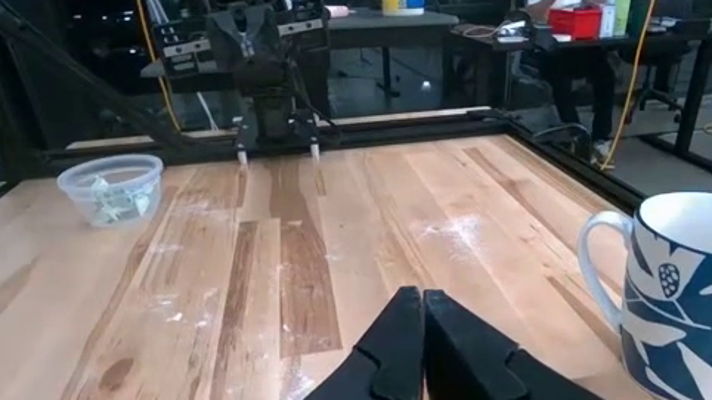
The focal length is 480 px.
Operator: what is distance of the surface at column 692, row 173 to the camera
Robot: Looks like 271.0 centimeters.
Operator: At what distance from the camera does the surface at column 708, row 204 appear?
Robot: Looks like 26.6 centimeters.
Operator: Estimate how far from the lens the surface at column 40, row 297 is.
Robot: Maybe 41.8 centimeters.
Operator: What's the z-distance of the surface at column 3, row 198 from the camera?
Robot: The surface at column 3, row 198 sits about 64.1 centimeters away.
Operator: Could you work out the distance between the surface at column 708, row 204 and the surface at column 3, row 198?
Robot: I get 75.9 centimeters.
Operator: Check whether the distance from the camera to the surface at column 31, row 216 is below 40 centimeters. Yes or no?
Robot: no
